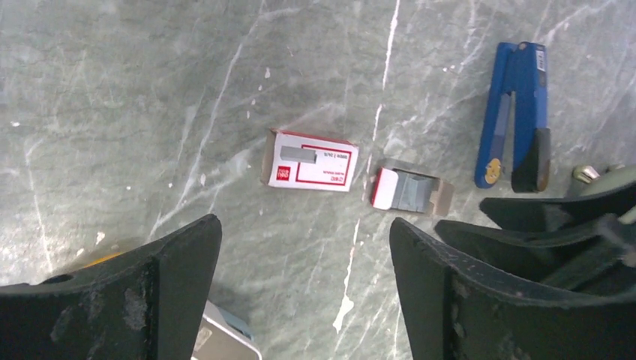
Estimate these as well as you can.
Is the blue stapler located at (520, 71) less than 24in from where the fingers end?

yep

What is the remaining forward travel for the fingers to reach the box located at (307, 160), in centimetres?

7.6cm

